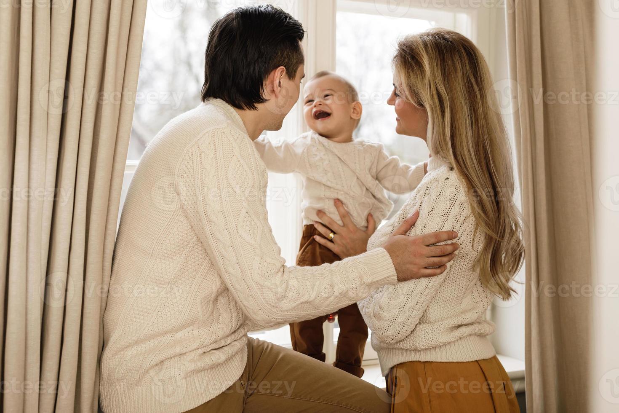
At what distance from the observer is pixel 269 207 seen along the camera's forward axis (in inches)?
80.7

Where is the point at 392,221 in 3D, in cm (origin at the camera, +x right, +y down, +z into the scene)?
(23, 4, 145)

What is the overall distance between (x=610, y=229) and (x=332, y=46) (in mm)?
1172

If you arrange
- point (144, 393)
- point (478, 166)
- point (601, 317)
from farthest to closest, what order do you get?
point (601, 317), point (478, 166), point (144, 393)

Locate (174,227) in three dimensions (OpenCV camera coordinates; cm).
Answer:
(-31, 5, 117)

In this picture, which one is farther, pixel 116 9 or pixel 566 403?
pixel 566 403

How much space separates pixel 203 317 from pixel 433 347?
60 cm

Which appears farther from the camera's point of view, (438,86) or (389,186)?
(389,186)

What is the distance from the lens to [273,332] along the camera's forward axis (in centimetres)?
206

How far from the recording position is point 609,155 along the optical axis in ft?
5.68

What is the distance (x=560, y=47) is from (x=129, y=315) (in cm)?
161

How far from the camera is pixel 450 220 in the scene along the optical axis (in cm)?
133

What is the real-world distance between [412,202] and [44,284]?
937 millimetres

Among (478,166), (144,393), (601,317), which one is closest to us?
(144,393)

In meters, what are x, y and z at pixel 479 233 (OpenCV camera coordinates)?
(0.45, 0.07, 1.35)

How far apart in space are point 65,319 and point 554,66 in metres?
1.72

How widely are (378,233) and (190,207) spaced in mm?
566

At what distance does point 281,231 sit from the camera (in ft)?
6.68

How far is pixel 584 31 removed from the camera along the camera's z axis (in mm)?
1797

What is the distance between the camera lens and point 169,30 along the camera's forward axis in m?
1.85

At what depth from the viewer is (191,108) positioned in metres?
1.93

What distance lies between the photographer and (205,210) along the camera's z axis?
1133 millimetres
